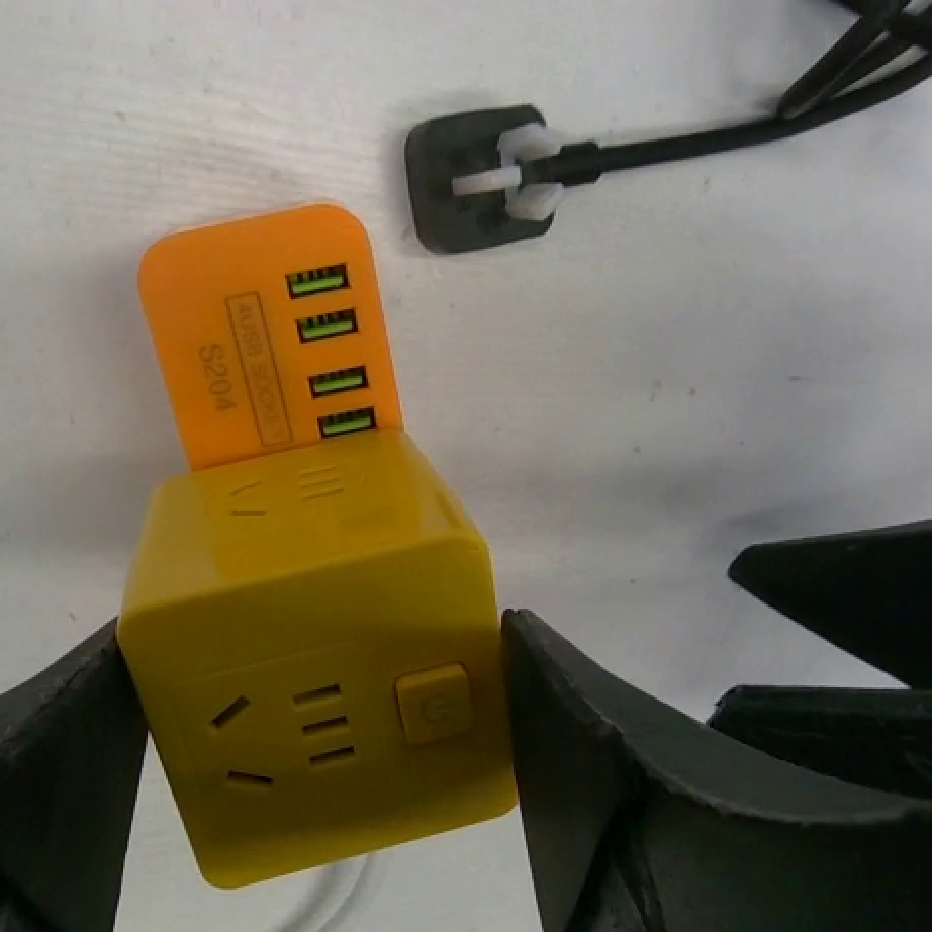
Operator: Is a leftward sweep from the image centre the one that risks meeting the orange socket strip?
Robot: yes
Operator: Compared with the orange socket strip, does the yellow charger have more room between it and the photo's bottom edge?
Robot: no
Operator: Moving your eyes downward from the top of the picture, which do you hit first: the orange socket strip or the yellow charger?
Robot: the orange socket strip
